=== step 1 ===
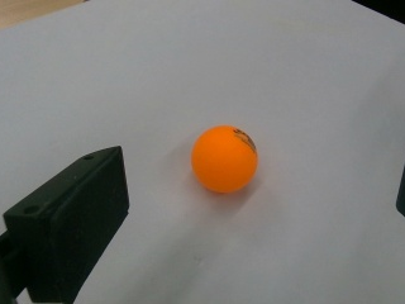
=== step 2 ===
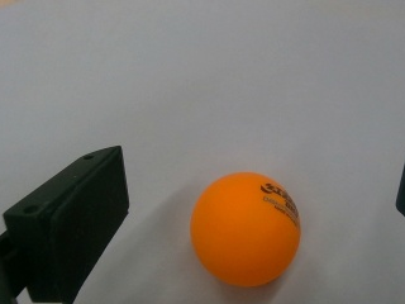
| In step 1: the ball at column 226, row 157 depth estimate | 6.0 in |
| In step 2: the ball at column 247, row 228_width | 1.5 in |
